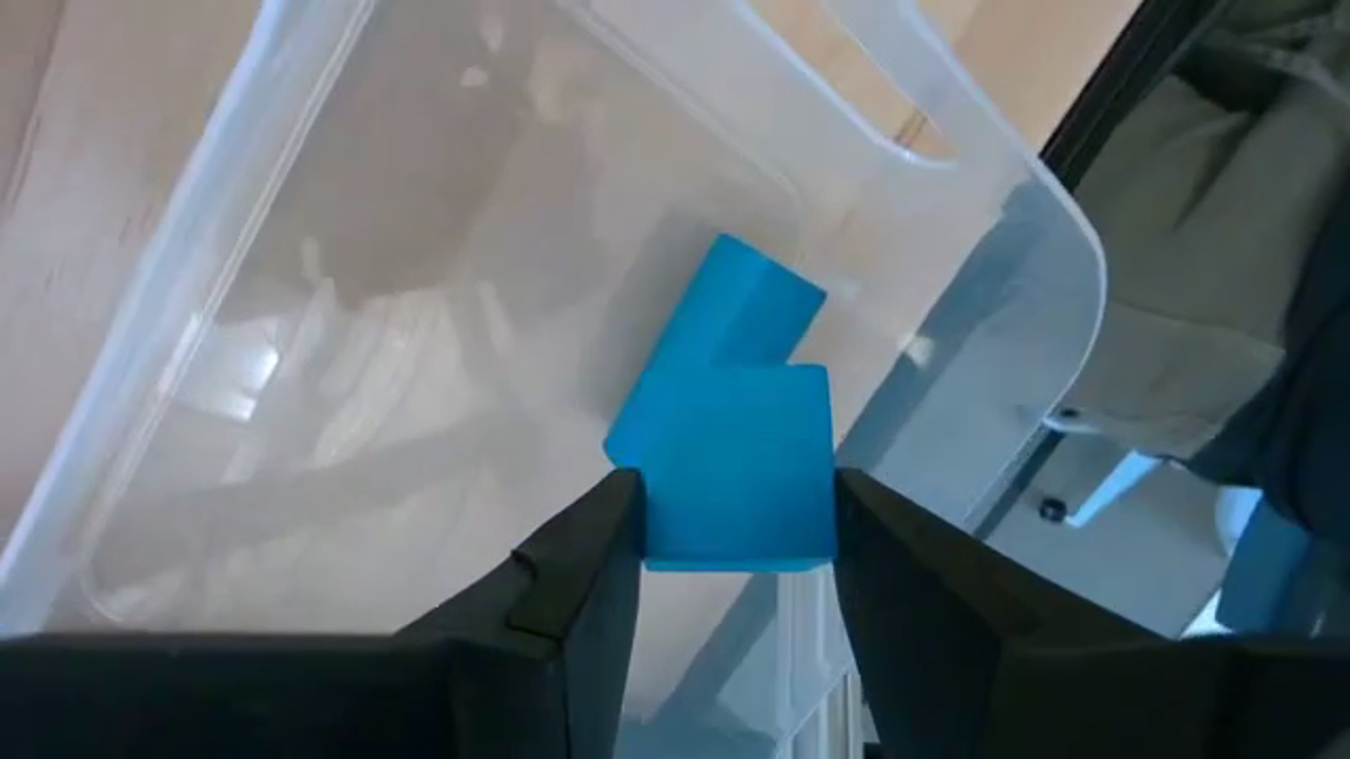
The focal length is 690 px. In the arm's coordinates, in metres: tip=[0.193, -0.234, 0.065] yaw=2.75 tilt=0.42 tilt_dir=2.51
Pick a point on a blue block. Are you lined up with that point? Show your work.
Blue block: pixel (728, 443)
Where the gripper would land: (742, 505)
Offset right in the image ≈ -0.003 m
Offset up in the image ≈ 0.012 m
Image right, in the arm's axes = (cos(yaw), sin(yaw)) = (cos(2.75), sin(2.75)) = (-0.924, 0.382)
Image up, in the arm's axes = (-sin(yaw), cos(yaw)) = (-0.382, -0.924)
Move = offset right * image right + offset up * image up = -0.003 * (-0.924, 0.382) + 0.012 * (-0.382, -0.924) = (-0.002, -0.012) m
Target = tip + move = (0.193, -0.234) + (-0.002, -0.012) = (0.191, -0.246) m
Length of the move = sqrt((-0.002)^2 + (-0.012)^2) = 0.012 m
Lined up (within 0.02 m)? 0.012 < 0.02, so yes
